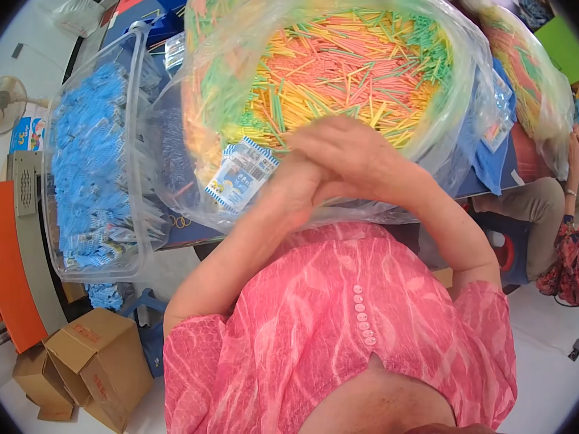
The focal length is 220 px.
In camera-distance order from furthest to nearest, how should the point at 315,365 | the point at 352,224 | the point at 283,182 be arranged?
the point at 352,224, the point at 283,182, the point at 315,365

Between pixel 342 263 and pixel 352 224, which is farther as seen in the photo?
pixel 352 224

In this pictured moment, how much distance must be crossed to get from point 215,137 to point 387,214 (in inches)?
11.56

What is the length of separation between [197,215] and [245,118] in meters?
0.165

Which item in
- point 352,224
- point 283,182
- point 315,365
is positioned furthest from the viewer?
point 352,224

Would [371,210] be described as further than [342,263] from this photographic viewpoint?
Yes

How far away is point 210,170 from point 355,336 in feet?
1.028

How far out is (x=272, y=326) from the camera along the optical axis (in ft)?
0.637

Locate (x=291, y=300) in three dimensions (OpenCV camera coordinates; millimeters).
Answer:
(2, 88, 225)

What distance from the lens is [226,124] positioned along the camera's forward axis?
0.312 metres

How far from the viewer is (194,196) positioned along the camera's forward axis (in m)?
0.350

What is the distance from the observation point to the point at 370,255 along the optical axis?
28.2 centimetres

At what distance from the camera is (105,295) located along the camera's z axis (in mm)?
884

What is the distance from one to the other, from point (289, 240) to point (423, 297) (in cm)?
19.7

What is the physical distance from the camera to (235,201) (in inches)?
13.10

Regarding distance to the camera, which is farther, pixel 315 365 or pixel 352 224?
pixel 352 224

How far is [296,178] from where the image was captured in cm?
24.0

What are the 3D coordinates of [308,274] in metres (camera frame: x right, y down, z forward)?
(0.023, 0.068, 0.255)

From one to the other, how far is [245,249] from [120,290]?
3.837ft

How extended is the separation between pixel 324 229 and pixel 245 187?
0.133m

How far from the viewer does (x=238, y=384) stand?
14.9 centimetres

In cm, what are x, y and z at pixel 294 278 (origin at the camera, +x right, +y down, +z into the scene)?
(0.6, 7.1, 25.1)

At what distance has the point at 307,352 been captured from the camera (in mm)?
175
